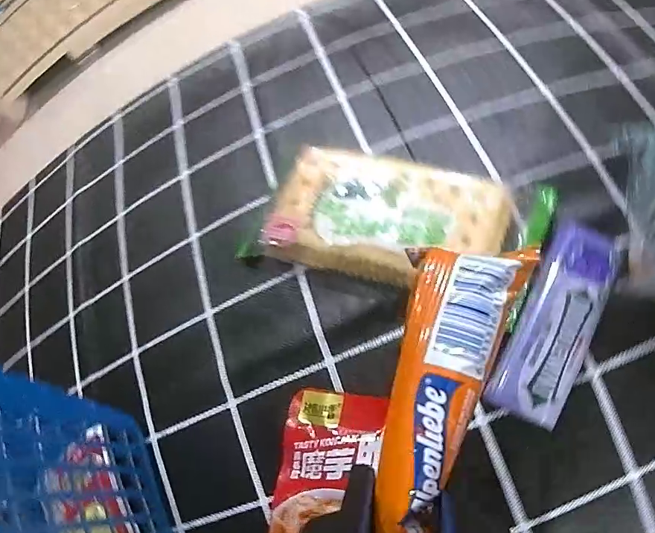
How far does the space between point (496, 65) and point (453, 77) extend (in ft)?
0.084

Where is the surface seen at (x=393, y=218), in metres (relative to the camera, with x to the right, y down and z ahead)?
(0.027, -0.020, 0.189)

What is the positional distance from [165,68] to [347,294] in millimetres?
1101

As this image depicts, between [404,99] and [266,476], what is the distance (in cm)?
19.7

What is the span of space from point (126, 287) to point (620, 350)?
249 mm

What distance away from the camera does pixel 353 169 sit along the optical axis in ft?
0.670

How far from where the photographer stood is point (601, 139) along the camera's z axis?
7.51 inches

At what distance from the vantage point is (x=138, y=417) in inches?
8.27

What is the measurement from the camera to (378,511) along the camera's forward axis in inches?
3.75

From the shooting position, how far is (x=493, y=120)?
0.692 feet

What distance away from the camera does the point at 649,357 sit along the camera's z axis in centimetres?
14.9

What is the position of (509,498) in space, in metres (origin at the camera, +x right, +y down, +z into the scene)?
(0.068, 0.087, 0.147)

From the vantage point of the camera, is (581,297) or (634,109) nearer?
(581,297)

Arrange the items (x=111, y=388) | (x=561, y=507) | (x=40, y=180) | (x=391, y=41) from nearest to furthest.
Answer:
(x=561, y=507)
(x=111, y=388)
(x=391, y=41)
(x=40, y=180)

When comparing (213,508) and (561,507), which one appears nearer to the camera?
(561,507)

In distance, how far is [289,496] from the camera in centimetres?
16.9

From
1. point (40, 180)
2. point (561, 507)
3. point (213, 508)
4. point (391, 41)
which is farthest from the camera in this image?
point (40, 180)

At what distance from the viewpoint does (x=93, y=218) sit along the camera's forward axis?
10.83 inches

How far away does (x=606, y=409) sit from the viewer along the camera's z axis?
14.7cm

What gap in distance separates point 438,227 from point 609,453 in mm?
115

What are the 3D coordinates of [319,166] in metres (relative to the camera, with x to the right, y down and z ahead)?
(-0.005, -0.047, 0.211)

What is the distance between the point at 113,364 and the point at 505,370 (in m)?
0.198

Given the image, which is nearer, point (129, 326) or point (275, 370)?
point (275, 370)
